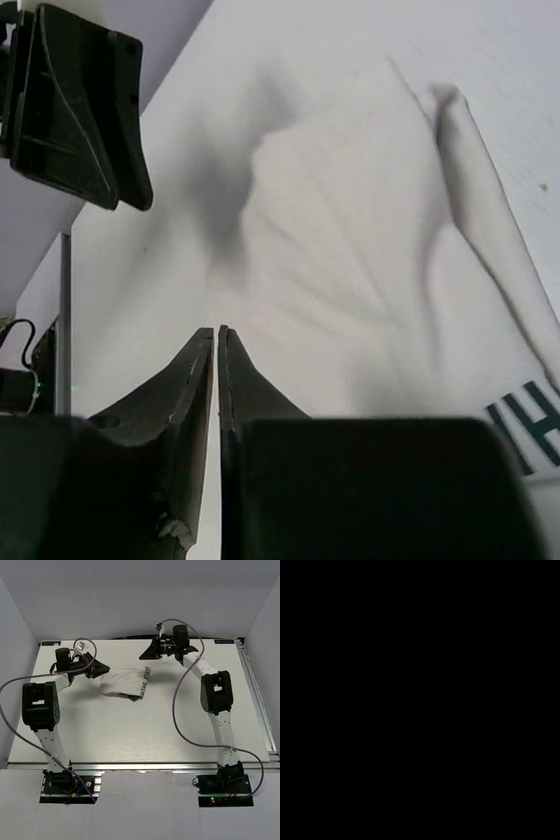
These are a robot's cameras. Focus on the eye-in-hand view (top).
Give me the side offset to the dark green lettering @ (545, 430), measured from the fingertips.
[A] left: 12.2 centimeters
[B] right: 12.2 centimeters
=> B
